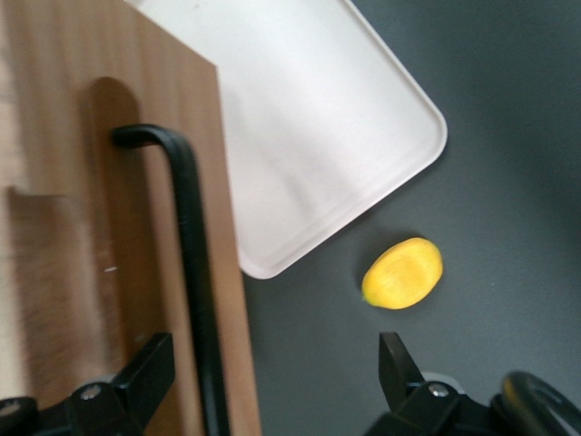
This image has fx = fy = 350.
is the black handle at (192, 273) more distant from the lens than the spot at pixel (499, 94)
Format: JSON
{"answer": false}
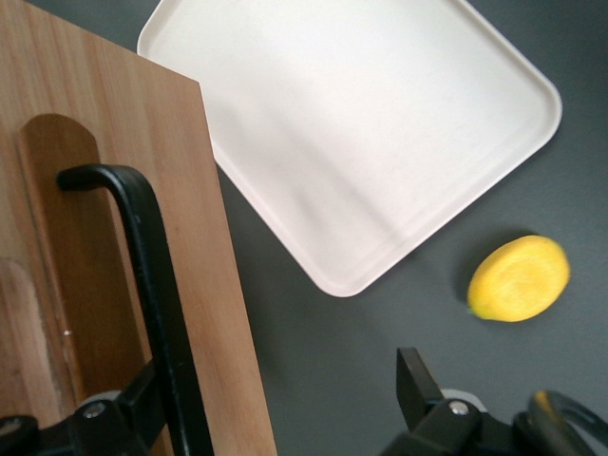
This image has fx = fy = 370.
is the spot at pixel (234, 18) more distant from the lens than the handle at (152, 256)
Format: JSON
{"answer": true}
